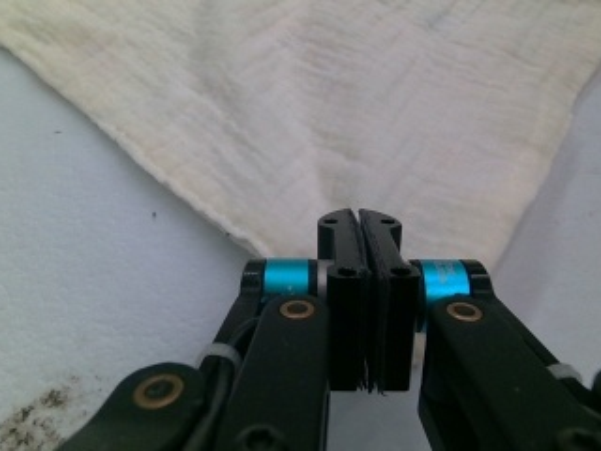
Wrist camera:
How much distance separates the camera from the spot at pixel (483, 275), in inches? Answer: The depth is 3.2 in.
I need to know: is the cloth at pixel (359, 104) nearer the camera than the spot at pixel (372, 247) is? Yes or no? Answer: no
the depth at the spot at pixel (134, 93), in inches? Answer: Somewhere near 6.5 in.
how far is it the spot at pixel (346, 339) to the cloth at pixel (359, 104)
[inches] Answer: roughly 4.3 in
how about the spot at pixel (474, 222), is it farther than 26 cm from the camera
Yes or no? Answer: no
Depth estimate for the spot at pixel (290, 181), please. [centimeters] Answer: 14.3 cm or so.
